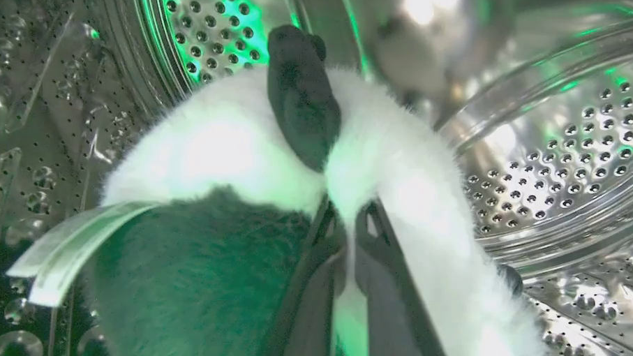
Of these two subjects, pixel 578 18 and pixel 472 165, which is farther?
pixel 472 165

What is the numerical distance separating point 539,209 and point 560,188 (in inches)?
1.10

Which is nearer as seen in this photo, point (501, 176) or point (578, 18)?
point (578, 18)

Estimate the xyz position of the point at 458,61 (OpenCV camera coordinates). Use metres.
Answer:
(0.119, -0.098, 0.275)

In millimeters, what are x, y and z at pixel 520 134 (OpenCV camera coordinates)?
(184, -40, 290)

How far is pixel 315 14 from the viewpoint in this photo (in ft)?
0.939

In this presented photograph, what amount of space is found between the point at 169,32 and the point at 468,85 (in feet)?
0.848

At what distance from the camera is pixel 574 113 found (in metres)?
0.268

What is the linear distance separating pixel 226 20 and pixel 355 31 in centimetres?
11.0

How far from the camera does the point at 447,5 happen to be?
0.255m

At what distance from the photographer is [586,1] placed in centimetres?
22.4

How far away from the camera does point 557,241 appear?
29.2 cm

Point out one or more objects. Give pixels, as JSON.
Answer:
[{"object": "panda", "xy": [216, 149]}]

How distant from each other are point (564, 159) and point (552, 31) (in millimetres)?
117

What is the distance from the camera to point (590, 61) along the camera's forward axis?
24.4 cm

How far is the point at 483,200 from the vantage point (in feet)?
1.069

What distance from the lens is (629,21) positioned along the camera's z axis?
222 mm
